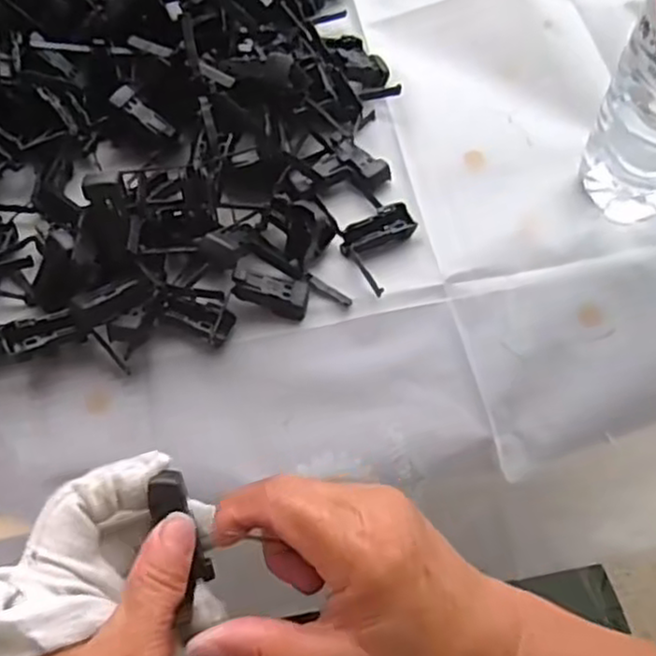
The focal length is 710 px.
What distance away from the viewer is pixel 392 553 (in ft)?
0.81

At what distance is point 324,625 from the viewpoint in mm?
251

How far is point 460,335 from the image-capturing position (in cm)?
41.8

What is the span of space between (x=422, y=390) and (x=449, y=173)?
6.43 inches

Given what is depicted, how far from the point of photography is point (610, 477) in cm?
38.7

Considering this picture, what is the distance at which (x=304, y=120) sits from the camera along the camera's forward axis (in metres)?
0.49

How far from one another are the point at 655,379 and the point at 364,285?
174 millimetres

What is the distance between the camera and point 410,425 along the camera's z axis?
0.39 meters

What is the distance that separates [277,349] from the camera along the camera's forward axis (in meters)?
0.42

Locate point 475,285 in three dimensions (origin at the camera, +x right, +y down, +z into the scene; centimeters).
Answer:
(9.0, -2.5, 43.9)

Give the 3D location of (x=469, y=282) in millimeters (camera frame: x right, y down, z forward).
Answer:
(86, -27, 440)

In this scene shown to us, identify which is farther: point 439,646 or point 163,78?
point 163,78

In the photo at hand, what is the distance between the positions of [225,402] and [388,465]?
99 millimetres

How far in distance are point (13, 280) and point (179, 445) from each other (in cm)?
16.0

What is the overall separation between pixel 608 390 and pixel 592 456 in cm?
3.9

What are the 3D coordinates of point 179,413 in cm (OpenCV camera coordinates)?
(-8.4, 4.9, 39.5)

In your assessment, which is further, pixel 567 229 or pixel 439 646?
pixel 567 229

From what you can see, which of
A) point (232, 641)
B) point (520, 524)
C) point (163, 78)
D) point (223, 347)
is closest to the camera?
point (232, 641)

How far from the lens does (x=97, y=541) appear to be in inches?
10.68

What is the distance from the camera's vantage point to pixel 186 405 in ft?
1.31

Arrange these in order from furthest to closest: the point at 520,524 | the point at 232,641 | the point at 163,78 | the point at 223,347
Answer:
the point at 163,78 > the point at 223,347 > the point at 520,524 > the point at 232,641

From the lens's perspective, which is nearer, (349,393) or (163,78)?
(349,393)

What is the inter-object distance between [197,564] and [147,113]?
309 millimetres
